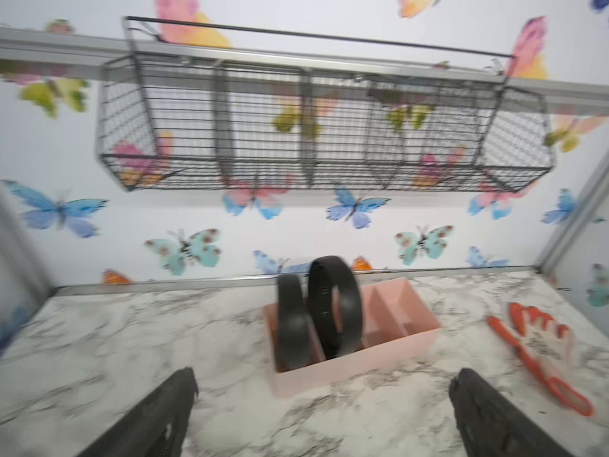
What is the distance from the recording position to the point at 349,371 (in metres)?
0.41

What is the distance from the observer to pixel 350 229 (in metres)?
0.60

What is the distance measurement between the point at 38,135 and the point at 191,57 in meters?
0.26

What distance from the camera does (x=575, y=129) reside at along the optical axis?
0.51m

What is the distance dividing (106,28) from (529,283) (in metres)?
0.96

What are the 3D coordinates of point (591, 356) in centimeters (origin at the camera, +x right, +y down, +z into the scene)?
(55.9, 23.3, 47.3)

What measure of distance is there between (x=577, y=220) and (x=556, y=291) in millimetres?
172

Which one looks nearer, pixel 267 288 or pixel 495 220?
pixel 267 288

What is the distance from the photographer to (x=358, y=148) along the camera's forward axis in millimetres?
475

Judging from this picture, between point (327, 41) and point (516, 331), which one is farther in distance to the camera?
point (516, 331)

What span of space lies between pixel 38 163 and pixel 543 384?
2.955ft

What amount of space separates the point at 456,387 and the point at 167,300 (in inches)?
21.37

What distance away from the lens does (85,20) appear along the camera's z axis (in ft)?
1.17

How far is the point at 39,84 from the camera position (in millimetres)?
381

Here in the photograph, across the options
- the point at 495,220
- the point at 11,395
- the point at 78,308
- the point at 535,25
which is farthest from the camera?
the point at 495,220

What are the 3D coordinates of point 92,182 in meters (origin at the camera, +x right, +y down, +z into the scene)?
(-0.358, -0.073, 0.461)

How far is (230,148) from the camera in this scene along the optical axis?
0.45 metres

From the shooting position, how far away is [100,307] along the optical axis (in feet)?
1.63

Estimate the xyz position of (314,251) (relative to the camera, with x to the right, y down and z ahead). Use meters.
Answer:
(0.027, 0.052, 0.614)

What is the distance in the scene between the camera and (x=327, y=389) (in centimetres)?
40.4

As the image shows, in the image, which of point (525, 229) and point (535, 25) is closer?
point (535, 25)

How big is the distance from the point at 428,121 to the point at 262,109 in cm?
29.3

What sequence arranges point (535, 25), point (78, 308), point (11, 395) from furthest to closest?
point (78, 308)
point (535, 25)
point (11, 395)
